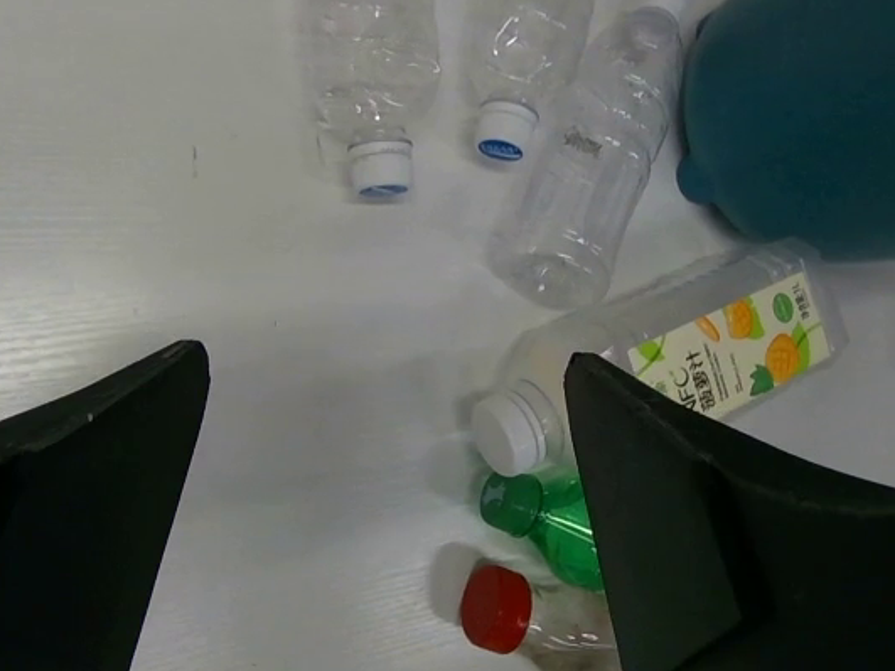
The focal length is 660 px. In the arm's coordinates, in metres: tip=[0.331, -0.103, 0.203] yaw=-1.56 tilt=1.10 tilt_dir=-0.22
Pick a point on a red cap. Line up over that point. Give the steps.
Red cap: pixel (498, 609)
Spot straight below the gripper: (237, 377)
Error right in the image ≈ 0.126 m
Error up in the image ≈ -0.110 m
Image right, in the arm's axes = (cos(yaw), sin(yaw)) = (cos(-1.56), sin(-1.56)) = (0.011, -1.000)
Image up, in the arm's axes = (-sin(yaw), cos(yaw)) = (1.000, 0.011)
Move = error right × image right + error up × image up = 0.126 × (0.011, -1.000) + (-0.110) × (1.000, 0.011) = (-0.109, -0.127) m
Goal = tip + move = (0.331, -0.103) + (-0.109, -0.127) = (0.222, -0.230) m
Length of the move = √((-0.109)² + (-0.127)²) = 0.167 m
Lined up before the move (within 0.02 m)? 0.167 ≥ 0.02, so no
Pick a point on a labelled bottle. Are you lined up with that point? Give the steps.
Labelled bottle: pixel (713, 339)
Spot straight below the gripper: (237, 377)
Error right in the image ≈ 0.226 m
Error up in the image ≈ 0.023 m
Image right, in the arm's axes = (cos(yaw), sin(yaw)) = (cos(-1.56), sin(-1.56)) = (0.011, -1.000)
Image up, in the arm's axes = (-sin(yaw), cos(yaw)) = (1.000, 0.011)
Move = error right × image right + error up × image up = 0.226 × (0.011, -1.000) + 0.023 × (1.000, 0.011) = (0.025, -0.226) m
Goal = tip + move = (0.331, -0.103) + (0.025, -0.226) = (0.356, -0.329) m
Length of the move = √(0.025² + (-0.226)²) = 0.227 m
Lined up (within 0.02 m)? 0.227 ≥ 0.02, so no
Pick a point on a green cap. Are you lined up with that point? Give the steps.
Green cap: pixel (519, 504)
Spot straight below the gripper: (237, 377)
Error right in the image ≈ 0.134 m
Error up in the image ≈ -0.060 m
Image right, in the arm's axes = (cos(yaw), sin(yaw)) = (cos(-1.56), sin(-1.56)) = (0.011, -1.000)
Image up, in the arm's axes = (-sin(yaw), cos(yaw)) = (1.000, 0.011)
Move = error right × image right + error up × image up = 0.134 × (0.011, -1.000) + (-0.060) × (1.000, 0.011) = (-0.059, -0.135) m
Goal = tip + move = (0.331, -0.103) + (-0.059, -0.135) = (0.272, -0.238) m
Length of the move = √((-0.059)² + (-0.135)²) = 0.147 m
Lined up (within 0.02 m)? 0.147 ≥ 0.02, so no
